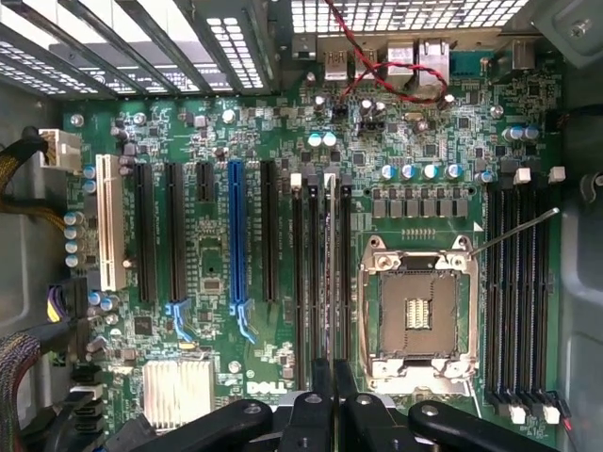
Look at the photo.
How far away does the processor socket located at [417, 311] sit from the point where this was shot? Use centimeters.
24.2 cm.
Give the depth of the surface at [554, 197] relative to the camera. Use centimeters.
23.4 cm.
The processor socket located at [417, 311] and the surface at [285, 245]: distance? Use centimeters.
9.7 cm.
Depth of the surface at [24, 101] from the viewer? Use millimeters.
222 mm.
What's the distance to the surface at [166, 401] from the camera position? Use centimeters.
24.1 cm.
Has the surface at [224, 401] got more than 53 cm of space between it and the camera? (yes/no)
No.
